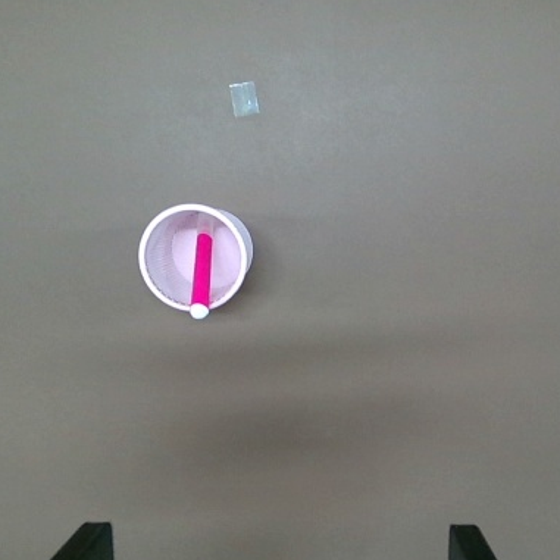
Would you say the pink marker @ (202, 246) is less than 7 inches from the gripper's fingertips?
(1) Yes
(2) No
(2)
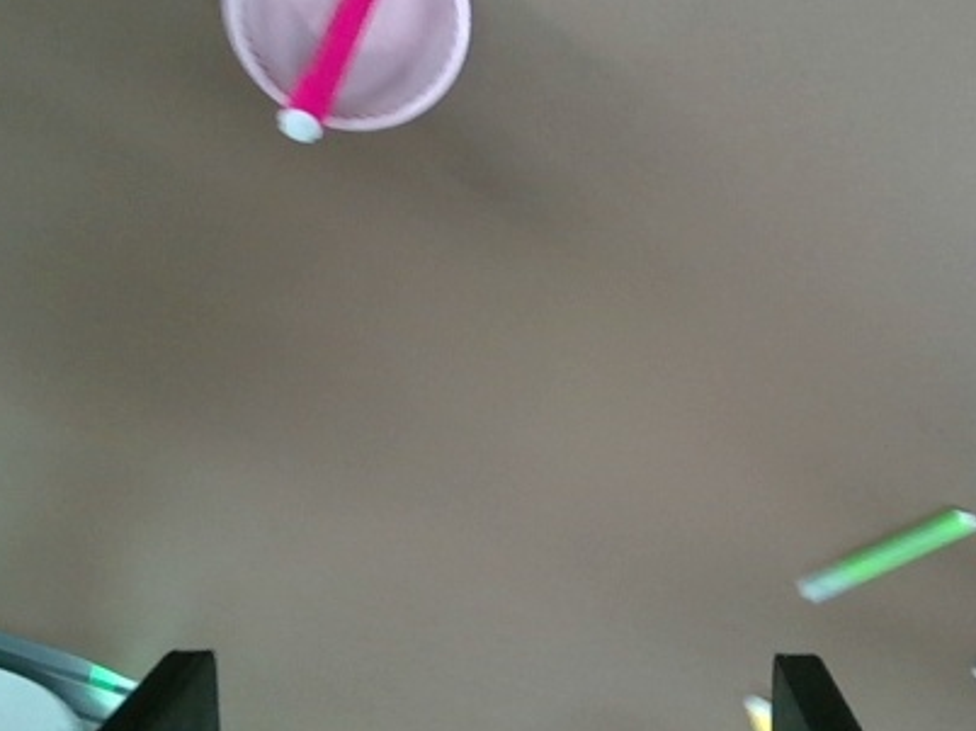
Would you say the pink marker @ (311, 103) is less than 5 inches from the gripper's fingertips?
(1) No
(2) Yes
(1)
